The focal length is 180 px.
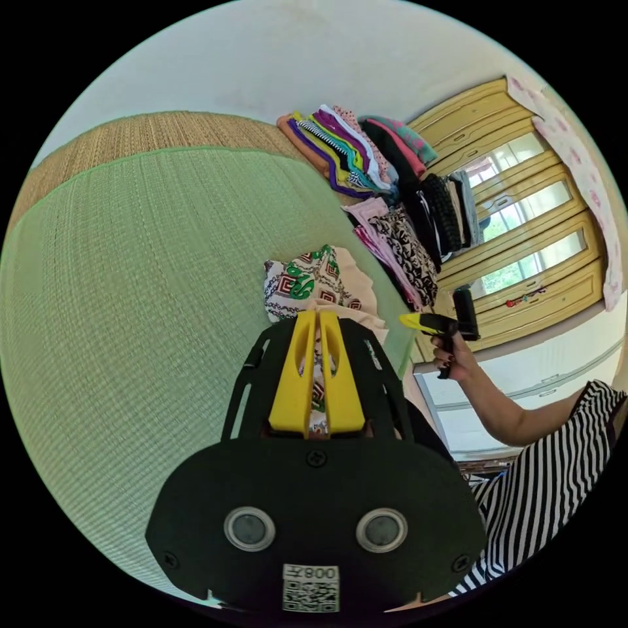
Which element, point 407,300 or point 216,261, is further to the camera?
point 407,300

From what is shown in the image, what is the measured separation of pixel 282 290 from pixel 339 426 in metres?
0.277

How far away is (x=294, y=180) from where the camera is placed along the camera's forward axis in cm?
49.0

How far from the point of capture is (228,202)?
0.977 feet

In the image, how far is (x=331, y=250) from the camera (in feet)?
1.484

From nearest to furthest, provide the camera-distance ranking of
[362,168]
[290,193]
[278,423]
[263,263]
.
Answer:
1. [278,423]
2. [263,263]
3. [290,193]
4. [362,168]

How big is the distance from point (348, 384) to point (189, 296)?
242mm

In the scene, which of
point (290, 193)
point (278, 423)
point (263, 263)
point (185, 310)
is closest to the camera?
point (278, 423)

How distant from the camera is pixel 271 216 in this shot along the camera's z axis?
36.3 cm

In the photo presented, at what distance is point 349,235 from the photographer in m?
0.612

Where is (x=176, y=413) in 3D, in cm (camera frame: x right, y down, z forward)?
(-16.9, 11.2, 16.2)

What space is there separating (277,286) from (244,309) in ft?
0.239

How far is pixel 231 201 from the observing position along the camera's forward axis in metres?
0.303

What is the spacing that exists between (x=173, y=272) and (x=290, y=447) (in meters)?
0.270

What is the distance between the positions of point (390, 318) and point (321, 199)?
19.08 inches

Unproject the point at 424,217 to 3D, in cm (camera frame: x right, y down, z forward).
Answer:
(69.3, -66.3, 96.7)

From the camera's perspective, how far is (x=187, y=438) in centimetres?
16.2

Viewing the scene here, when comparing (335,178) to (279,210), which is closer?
(279,210)

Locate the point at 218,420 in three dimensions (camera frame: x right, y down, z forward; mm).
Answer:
(-128, 128, 193)

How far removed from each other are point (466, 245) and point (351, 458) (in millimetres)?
1496

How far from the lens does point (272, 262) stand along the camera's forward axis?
1.048 feet

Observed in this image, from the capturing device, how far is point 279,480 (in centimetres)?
4.1

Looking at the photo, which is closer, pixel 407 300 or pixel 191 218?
pixel 191 218
